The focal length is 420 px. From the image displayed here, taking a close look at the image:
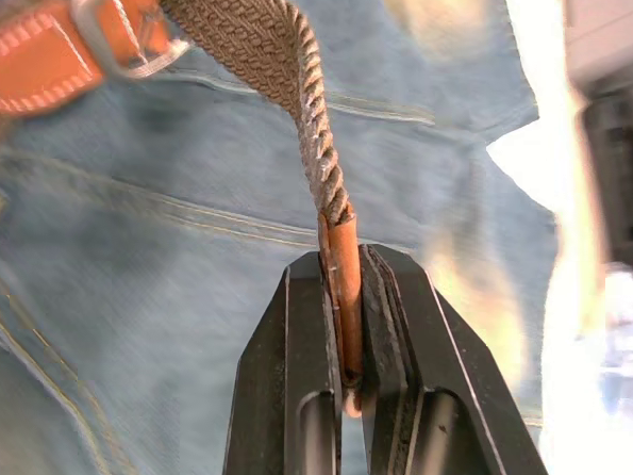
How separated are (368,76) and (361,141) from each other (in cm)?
5.0

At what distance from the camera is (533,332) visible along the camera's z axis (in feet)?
1.166

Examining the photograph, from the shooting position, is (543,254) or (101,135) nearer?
(101,135)

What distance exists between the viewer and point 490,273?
325 millimetres

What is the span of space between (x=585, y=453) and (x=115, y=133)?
44.5 cm

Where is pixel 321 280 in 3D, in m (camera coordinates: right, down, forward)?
(0.001, 0.008, 0.076)

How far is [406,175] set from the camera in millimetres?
260

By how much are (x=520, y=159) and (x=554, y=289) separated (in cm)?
12.9

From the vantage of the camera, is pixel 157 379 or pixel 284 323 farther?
pixel 157 379

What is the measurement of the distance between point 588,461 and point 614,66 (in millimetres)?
408

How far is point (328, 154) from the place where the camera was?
0.079m

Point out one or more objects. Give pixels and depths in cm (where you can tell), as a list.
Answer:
- strap (280,63): 11.1 cm
- buckle (125,41)

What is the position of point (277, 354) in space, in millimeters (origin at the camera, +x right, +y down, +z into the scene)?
(-6, 18, 64)

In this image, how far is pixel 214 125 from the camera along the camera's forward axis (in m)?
0.198

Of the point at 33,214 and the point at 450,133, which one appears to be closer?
the point at 33,214

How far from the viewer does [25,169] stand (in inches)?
5.85

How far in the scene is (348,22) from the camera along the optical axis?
0.861 feet

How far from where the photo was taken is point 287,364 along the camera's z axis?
6.1cm
